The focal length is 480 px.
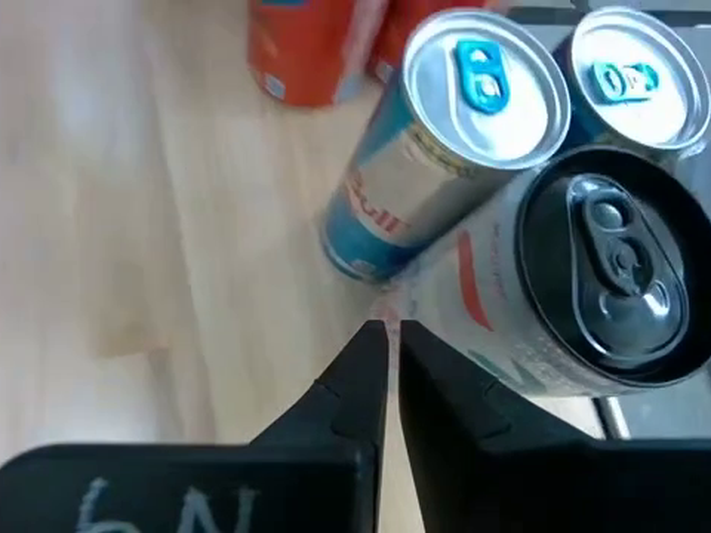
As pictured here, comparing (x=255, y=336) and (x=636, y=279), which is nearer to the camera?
(x=636, y=279)

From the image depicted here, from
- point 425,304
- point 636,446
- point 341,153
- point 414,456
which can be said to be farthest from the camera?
point 341,153

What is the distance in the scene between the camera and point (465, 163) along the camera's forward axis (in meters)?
0.13

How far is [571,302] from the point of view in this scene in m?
0.10

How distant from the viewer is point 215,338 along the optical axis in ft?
0.75

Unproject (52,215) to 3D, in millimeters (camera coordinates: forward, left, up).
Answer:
(266, 170, 29)

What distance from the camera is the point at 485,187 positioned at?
136mm

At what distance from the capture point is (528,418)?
6.3 centimetres

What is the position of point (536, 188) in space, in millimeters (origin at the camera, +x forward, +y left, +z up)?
(108, -41, 18)

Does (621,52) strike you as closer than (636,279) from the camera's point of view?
No

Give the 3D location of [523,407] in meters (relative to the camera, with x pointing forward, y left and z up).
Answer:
(0.066, -0.023, -0.019)

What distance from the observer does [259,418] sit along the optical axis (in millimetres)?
224

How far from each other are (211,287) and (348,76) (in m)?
0.13

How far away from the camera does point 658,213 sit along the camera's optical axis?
0.11 metres

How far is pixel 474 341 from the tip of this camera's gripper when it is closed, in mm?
26

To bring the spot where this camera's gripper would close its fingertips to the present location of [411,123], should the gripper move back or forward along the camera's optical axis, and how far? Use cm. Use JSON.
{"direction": "forward", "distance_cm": 2.1}

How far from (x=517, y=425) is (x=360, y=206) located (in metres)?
0.13

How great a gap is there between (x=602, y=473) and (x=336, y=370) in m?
0.05

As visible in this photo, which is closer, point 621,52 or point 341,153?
point 621,52

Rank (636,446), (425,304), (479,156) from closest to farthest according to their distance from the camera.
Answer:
(636,446) < (479,156) < (425,304)

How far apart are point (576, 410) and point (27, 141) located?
1.132 ft

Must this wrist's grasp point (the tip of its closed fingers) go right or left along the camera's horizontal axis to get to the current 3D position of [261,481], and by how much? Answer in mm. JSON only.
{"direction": "left", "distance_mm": 17}

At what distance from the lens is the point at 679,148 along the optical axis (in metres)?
0.14

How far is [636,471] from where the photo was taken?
0.117 ft

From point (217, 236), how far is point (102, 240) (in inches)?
3.08

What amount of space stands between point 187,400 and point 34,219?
0.13 m

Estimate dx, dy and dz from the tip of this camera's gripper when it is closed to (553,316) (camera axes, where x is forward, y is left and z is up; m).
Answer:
(-0.007, -0.032, 0.007)
